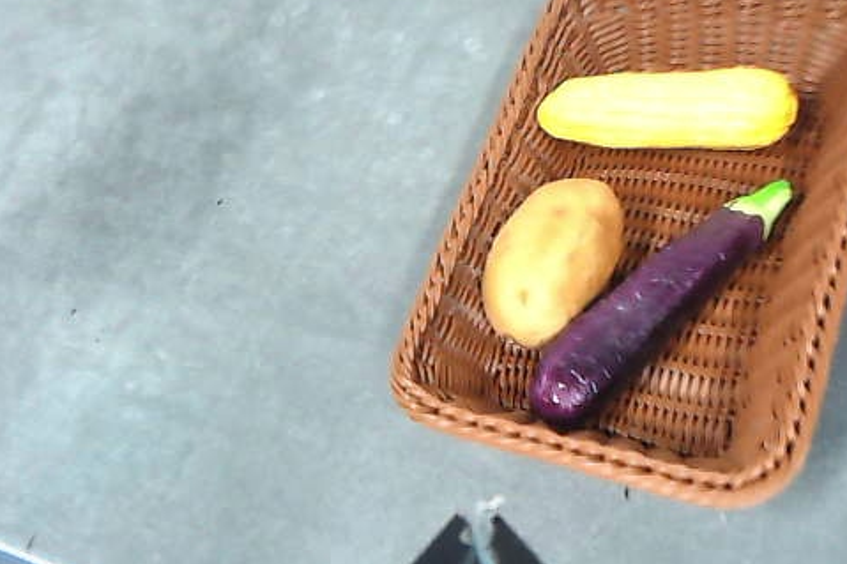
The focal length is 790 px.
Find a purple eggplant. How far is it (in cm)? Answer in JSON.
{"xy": [649, 303], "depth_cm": 38.3}
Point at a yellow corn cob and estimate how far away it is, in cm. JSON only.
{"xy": [667, 110], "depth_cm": 41.8}
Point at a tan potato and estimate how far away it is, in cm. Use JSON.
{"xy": [556, 257], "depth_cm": 38.3}
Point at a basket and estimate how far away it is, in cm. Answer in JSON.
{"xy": [826, 274], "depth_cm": 35.1}
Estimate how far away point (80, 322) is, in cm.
52.8
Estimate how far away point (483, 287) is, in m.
0.404
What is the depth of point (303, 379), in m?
0.471
